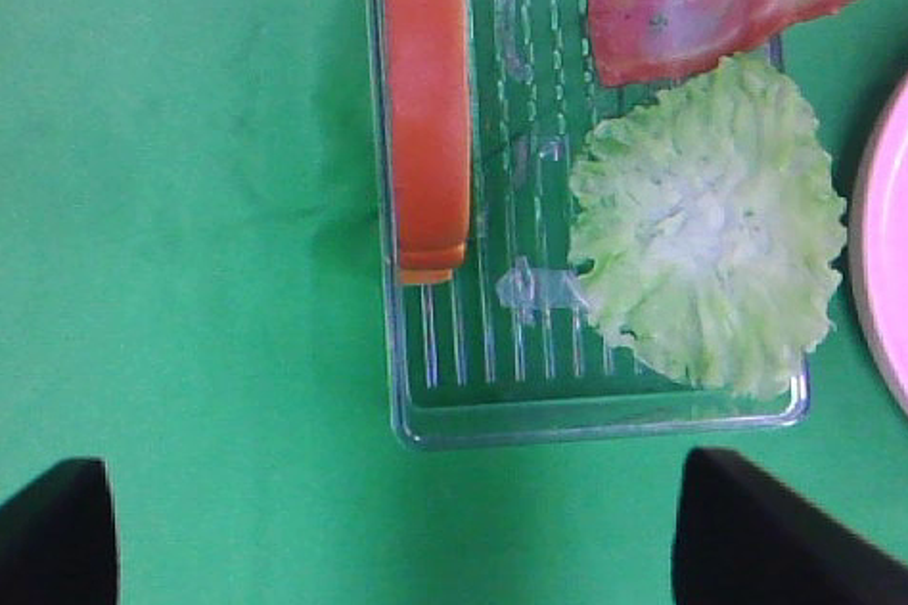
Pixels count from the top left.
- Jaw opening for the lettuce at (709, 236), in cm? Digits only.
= 9.3
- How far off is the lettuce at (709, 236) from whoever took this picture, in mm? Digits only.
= 341
